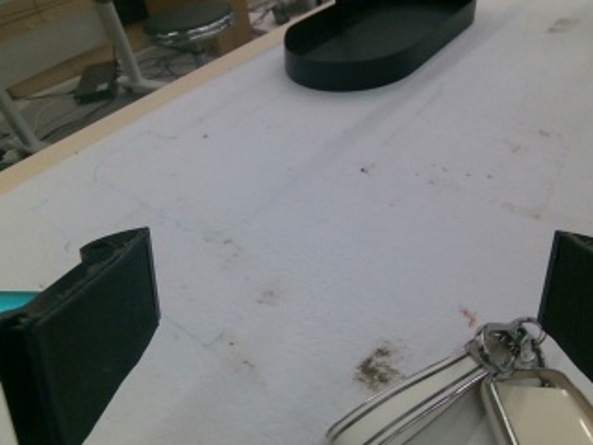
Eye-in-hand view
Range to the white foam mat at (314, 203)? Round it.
The depth is 29 centimeters.
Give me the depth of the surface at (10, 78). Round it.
That's 153 centimeters.
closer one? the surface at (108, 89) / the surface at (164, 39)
Should be the surface at (164, 39).
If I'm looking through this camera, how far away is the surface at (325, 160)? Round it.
Approximately 32 centimeters.
